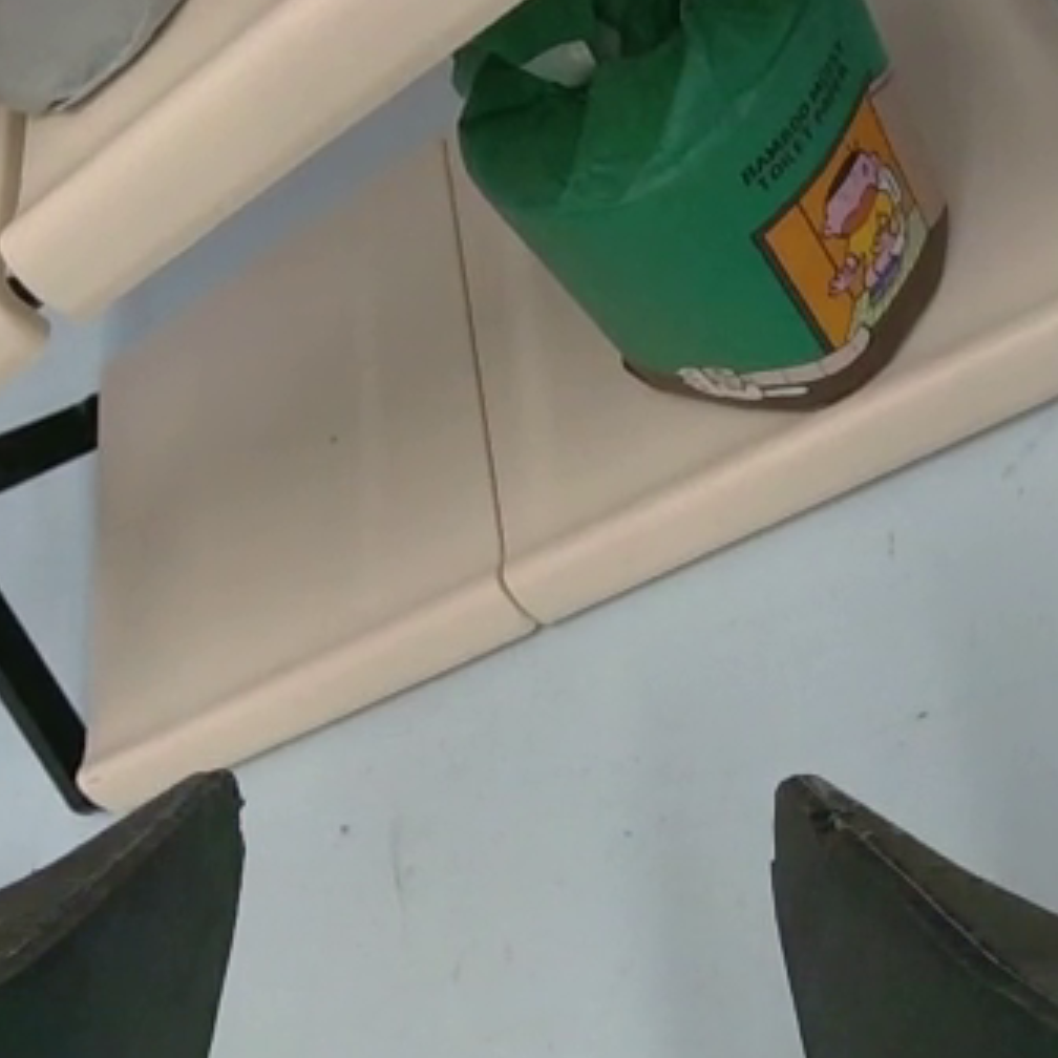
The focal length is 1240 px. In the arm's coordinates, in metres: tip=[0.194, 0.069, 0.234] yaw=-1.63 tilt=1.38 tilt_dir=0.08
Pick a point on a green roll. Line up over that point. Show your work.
Green roll: at (681, 127)
Where the gripper would land: (1021, 1032)
Gap right in the image ≈ -0.005 m
Gap up in the image ≈ 0.189 m
Image right, in the arm's axes = (cos(yaw), sin(yaw)) = (cos(-1.63), sin(-1.63)) = (-0.059, -0.998)
Image up, in the arm's axes = (-sin(yaw), cos(yaw)) = (0.998, -0.059)
Move = gap right * image right + gap up * image up = -0.005 * (-0.059, -0.998) + 0.189 * (0.998, -0.059) = (0.189, -0.006) m
Target = tip + move = (0.194, 0.069) + (0.189, -0.006) = (0.383, 0.063) m
Distance to move = sqrt(0.189^2 + (-0.006)^2) = 0.189 m
Lined up already (within 0.02 m)? 0.189 >= 0.02, so no
